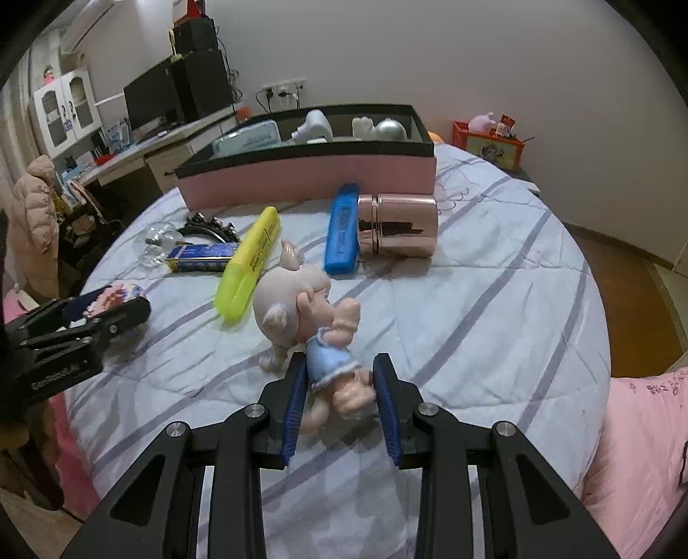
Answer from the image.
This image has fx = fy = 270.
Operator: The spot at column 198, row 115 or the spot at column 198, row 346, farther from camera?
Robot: the spot at column 198, row 115
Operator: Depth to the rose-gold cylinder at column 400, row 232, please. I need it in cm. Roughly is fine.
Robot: 16 cm
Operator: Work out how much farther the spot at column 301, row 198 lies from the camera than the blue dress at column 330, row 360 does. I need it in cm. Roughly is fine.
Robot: 15 cm
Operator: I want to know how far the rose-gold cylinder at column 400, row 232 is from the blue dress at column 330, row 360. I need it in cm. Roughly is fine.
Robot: 10 cm
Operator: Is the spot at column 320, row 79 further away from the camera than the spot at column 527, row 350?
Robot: yes
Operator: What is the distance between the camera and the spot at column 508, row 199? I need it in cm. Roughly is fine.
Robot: 23 cm
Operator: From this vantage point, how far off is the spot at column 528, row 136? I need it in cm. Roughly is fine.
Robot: 95 cm
